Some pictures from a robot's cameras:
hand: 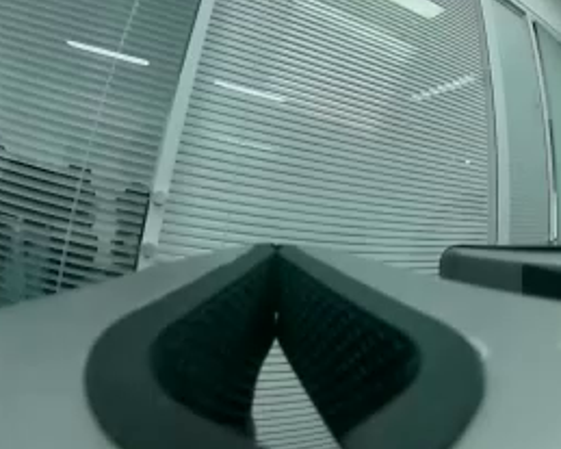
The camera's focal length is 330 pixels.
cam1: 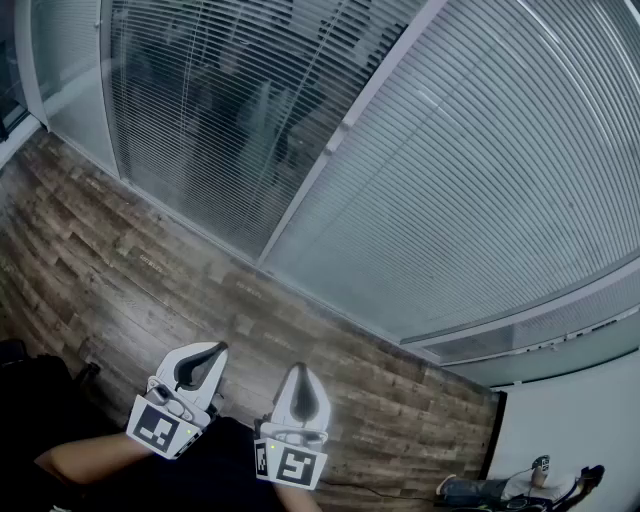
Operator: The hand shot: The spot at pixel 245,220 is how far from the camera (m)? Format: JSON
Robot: {"estimate_m": 0.672}
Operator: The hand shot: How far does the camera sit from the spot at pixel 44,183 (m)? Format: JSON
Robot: {"estimate_m": 0.528}
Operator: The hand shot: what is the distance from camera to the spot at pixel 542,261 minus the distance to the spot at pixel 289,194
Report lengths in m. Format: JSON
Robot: {"estimate_m": -0.577}
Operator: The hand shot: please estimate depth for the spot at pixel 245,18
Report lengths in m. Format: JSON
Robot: {"estimate_m": 0.607}
